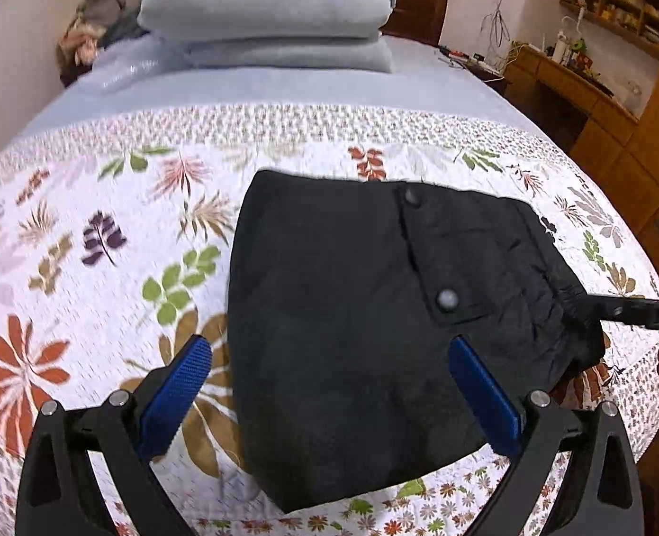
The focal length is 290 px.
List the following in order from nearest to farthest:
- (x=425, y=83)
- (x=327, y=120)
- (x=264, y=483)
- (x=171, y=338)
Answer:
(x=264, y=483), (x=171, y=338), (x=327, y=120), (x=425, y=83)

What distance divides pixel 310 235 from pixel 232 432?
151 millimetres

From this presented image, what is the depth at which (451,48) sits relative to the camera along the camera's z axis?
1440mm

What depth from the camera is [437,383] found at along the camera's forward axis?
6.20 inches

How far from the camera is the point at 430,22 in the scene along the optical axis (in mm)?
1236

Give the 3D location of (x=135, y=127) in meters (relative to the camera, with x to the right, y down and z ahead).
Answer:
(-0.372, -0.264, 0.417)

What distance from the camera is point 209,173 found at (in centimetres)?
36.0

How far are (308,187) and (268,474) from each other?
209mm

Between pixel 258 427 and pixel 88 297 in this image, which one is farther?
pixel 88 297

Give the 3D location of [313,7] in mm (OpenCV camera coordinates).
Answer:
(-41, -671, 528)

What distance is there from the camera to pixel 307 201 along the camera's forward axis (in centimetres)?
22.3

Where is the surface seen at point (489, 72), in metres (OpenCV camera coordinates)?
(1.043, -1.259, 1.366)

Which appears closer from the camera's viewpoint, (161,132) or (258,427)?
(258,427)

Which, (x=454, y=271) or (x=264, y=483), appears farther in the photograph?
(x=454, y=271)

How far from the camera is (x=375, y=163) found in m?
0.419

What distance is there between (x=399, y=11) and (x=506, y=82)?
0.854 meters

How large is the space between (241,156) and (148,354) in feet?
1.006

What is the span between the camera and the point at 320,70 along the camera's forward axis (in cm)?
68.2

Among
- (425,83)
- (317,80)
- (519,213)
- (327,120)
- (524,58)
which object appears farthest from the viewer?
(524,58)

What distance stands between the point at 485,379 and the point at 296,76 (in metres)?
0.786

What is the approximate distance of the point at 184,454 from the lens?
0.155 m

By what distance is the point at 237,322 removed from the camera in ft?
0.588

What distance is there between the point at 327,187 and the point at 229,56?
2.300ft
